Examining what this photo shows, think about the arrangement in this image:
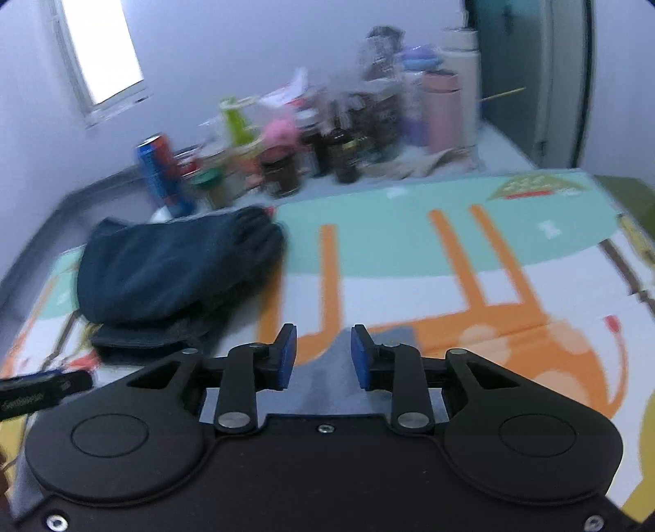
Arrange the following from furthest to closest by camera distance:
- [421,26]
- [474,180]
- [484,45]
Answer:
[484,45]
[421,26]
[474,180]

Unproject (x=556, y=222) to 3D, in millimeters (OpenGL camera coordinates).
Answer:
(328, 51, -344)

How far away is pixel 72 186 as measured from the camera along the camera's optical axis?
4.178 ft

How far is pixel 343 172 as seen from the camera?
1.630ft

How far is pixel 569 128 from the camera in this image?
112.2cm

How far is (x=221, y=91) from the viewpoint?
3.401ft

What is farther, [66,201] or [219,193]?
[66,201]

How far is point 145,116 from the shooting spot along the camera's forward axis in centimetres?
108.3

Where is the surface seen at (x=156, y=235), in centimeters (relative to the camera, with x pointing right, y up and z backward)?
(-24.6, 3.2, -39.4)

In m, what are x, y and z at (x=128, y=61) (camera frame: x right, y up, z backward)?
(-0.916, 0.911, -0.970)

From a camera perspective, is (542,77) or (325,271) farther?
(542,77)

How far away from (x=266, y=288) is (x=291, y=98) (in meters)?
0.395

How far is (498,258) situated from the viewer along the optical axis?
0.324 m

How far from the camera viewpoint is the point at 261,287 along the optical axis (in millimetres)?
349

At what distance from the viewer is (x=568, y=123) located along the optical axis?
3.655ft

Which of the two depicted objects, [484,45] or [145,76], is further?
[484,45]

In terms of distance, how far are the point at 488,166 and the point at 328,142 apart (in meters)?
0.285

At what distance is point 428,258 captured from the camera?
0.347 meters

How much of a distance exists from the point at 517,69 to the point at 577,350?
2.011m

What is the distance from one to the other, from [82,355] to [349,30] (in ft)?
3.907

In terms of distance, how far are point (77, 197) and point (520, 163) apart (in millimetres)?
2005

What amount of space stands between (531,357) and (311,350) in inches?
8.33

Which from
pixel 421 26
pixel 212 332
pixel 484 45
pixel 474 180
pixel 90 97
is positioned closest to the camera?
pixel 212 332
